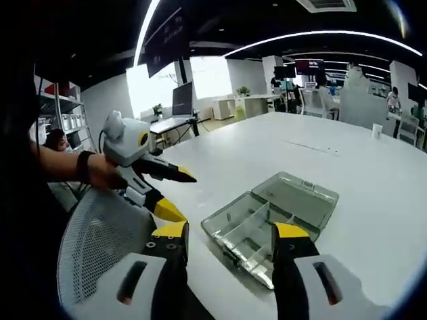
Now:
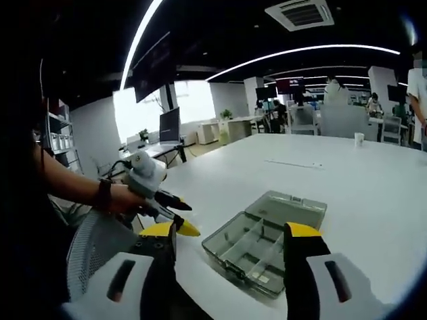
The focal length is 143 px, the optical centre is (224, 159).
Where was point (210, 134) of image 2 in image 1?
[226, 110]
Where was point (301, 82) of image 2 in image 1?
[321, 65]
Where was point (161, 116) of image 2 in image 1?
[174, 90]
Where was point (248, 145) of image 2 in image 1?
[263, 123]
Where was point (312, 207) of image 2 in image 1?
[323, 195]
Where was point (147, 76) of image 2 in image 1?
[160, 52]
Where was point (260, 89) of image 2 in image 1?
[278, 68]
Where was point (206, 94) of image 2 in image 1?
[222, 70]
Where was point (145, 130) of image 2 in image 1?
[160, 105]
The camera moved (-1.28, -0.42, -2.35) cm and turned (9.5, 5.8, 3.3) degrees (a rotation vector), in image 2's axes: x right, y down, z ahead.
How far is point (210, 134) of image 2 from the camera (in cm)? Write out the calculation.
In image 1: (226, 110)
Lens distortion: small
With the camera's turn undone = (226, 110) rotated by (-9.5, -5.8, -3.3) degrees = (210, 136)
Shift in y = 136 − 134 = 2 px, too small to triangulate
Depth ≈ 488.0 cm
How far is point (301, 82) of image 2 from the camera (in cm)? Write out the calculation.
In image 1: (321, 65)
Lens distortion: too large to triangulate
Depth ≈ 234.0 cm
